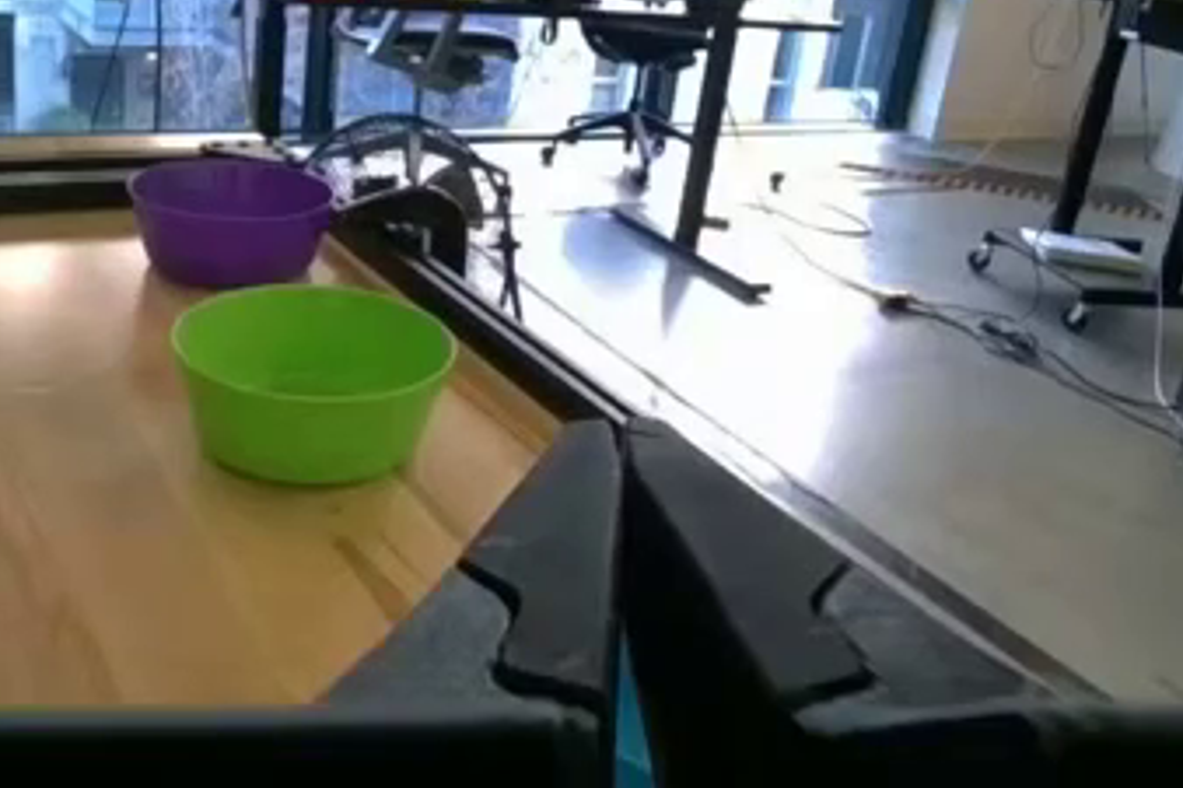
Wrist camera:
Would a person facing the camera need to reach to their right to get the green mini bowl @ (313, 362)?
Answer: Yes.
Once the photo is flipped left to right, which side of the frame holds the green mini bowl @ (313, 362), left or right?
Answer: Right.
